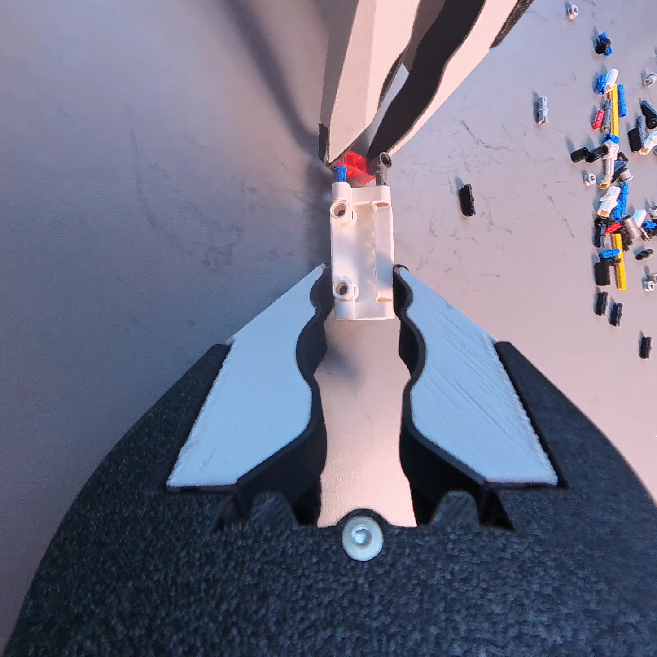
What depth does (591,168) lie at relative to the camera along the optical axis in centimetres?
22.4

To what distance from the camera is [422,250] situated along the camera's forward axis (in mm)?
174

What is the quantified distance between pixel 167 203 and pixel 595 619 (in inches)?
5.97

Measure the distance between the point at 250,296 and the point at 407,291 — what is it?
0.062 metres

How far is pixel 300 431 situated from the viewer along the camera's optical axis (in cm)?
7.4

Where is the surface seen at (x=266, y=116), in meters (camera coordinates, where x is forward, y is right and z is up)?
(0.147, -0.025, 0.088)

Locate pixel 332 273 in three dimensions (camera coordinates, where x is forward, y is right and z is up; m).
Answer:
(0.147, 0.003, 0.023)

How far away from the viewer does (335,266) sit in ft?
0.485

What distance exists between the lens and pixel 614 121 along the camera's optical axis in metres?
0.230

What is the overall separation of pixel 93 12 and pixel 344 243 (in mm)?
116

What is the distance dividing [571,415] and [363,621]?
0.181 ft

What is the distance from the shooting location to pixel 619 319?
223 millimetres

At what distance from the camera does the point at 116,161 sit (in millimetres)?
129

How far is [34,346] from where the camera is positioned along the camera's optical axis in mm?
122

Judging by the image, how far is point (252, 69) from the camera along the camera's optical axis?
14.5 centimetres

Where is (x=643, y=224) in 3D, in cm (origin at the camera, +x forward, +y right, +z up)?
(24.0, 23.4, 7.8)

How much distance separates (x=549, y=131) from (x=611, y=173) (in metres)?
0.061
